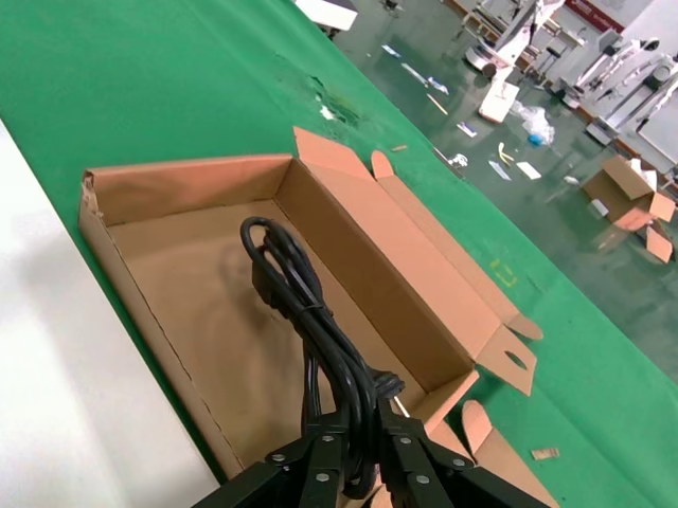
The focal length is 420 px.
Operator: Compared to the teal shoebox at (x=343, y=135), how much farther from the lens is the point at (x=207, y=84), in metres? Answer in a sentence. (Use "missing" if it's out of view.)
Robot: missing
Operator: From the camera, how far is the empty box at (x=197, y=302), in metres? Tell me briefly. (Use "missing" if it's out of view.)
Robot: Depth: 0.290 metres.
